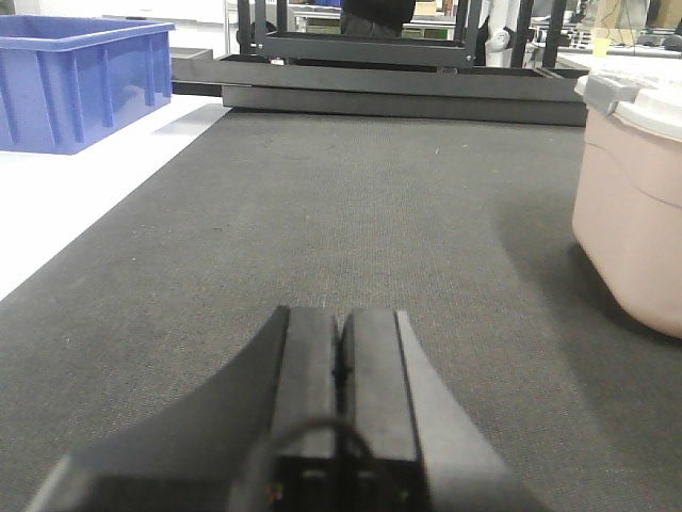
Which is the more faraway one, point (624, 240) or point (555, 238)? point (555, 238)
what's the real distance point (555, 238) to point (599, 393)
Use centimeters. 23.0
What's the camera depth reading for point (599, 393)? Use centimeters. 32.1
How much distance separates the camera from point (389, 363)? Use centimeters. 9.3
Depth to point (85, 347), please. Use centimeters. 34.7
